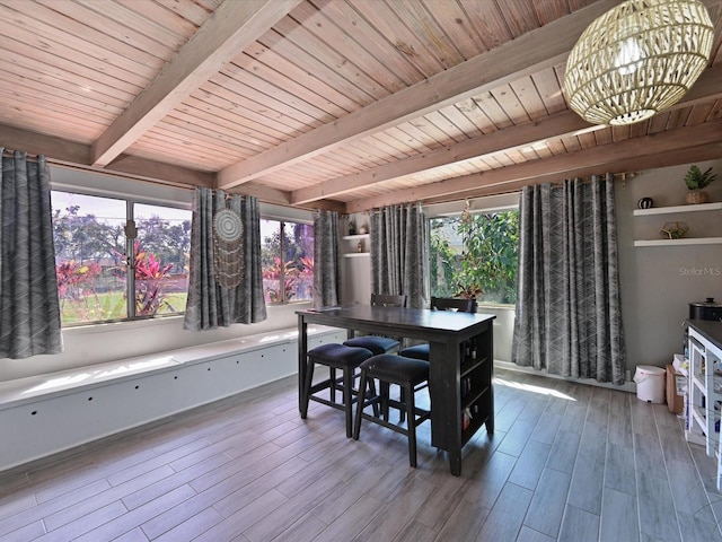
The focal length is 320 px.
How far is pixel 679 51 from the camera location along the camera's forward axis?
977 millimetres

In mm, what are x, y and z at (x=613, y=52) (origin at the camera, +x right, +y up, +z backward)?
(804, 696, -1033)

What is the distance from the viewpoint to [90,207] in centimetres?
301

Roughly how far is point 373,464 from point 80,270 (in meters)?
3.01

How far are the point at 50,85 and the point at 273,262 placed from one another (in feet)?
9.43

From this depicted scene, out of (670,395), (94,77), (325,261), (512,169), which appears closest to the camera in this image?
(94,77)

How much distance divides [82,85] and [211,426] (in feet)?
8.40

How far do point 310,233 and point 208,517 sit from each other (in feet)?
12.7

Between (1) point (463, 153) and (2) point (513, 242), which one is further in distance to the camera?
(2) point (513, 242)

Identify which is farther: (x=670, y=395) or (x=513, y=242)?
(x=513, y=242)

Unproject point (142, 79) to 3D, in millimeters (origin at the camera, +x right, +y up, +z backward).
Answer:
(-1279, 1120, -1898)

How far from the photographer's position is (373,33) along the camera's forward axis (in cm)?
157

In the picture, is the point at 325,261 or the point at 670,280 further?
the point at 325,261

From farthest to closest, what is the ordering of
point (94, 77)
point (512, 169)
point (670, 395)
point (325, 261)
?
point (325, 261)
point (512, 169)
point (670, 395)
point (94, 77)

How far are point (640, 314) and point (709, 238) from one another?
2.81ft

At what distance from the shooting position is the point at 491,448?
2307mm

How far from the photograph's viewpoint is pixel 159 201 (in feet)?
11.2

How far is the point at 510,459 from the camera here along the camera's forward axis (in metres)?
2.18

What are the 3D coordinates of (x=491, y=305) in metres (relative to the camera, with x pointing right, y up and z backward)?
(1.69, -0.45, -4.21)

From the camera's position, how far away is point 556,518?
65.1 inches

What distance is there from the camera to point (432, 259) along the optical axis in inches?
186

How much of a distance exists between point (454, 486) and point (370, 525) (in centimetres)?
58

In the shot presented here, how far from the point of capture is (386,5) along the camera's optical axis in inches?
55.3
